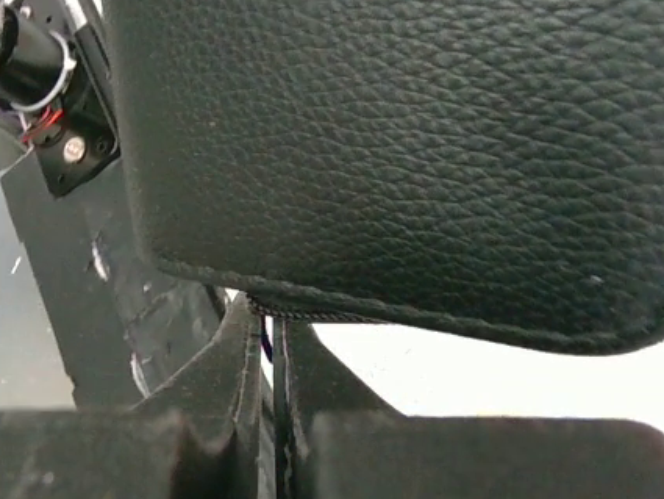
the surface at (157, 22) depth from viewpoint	98 mm
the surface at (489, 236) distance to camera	84 mm
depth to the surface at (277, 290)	101 mm
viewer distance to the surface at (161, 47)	99 mm
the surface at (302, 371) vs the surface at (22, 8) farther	the surface at (22, 8)
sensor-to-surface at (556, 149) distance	78 mm
